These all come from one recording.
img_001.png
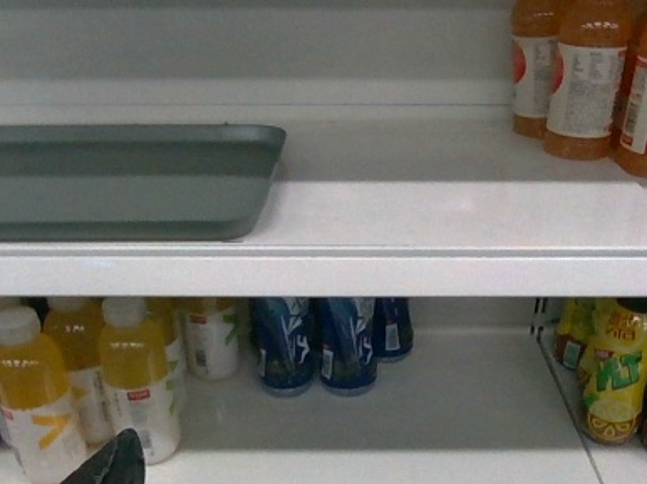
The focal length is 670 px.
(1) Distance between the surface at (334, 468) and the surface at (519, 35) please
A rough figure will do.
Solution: approximately 48cm
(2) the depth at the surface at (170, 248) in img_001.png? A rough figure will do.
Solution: approximately 49cm
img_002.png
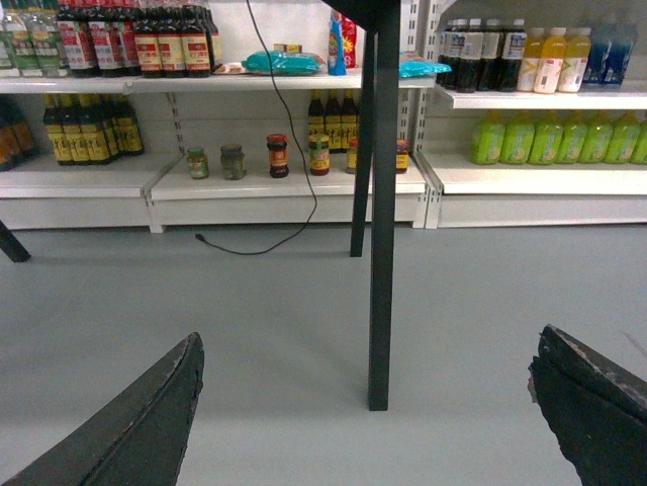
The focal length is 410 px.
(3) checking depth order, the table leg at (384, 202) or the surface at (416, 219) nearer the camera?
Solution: the table leg at (384, 202)
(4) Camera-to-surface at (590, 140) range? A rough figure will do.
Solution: approximately 145cm
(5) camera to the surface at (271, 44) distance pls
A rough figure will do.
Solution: approximately 146cm
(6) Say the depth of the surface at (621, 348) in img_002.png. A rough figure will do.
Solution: approximately 91cm
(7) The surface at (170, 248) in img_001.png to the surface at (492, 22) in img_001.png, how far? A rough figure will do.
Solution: approximately 46cm
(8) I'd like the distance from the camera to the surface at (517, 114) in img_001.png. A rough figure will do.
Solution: approximately 72cm
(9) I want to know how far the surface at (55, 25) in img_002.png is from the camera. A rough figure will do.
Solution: approximately 120cm
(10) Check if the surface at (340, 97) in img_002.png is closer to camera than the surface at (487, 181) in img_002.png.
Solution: no
